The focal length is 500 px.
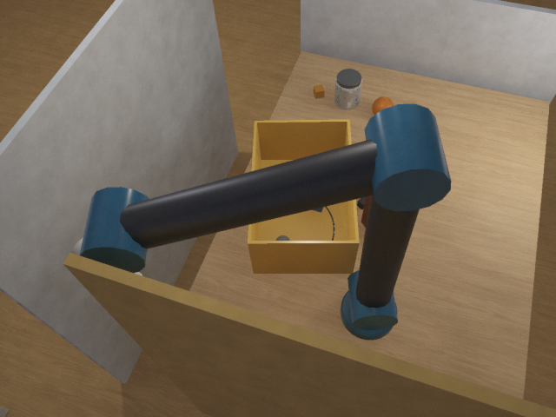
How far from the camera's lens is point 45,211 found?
45.91 inches

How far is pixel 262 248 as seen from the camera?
118.3 cm

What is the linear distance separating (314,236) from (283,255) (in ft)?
0.56

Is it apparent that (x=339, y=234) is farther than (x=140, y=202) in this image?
Yes

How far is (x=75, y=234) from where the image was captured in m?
1.30

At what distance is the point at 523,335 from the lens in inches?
47.07

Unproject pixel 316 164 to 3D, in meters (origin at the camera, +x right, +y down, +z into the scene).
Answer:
(0.055, -0.062, 0.708)

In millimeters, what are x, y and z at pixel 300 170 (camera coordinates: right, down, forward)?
(32, -54, 713)

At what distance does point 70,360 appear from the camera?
6.303 feet

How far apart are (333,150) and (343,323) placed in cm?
62.7

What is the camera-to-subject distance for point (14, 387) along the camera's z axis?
1876 millimetres

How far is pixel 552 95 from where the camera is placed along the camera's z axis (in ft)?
5.22

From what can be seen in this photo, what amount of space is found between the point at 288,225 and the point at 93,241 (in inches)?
26.78

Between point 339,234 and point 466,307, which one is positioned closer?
point 466,307

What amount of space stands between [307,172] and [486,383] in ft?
2.51

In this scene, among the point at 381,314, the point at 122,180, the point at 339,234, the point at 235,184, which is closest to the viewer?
the point at 235,184

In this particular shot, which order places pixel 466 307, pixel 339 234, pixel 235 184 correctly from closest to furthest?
pixel 235 184
pixel 466 307
pixel 339 234

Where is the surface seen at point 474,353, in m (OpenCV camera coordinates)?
(0.465, 0.342, 1.178)

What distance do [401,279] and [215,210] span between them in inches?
27.60

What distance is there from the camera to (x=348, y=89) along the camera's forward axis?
1519 millimetres

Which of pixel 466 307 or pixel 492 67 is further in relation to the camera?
pixel 492 67

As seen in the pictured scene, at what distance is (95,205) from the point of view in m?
0.82

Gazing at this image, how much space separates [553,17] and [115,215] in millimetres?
1302
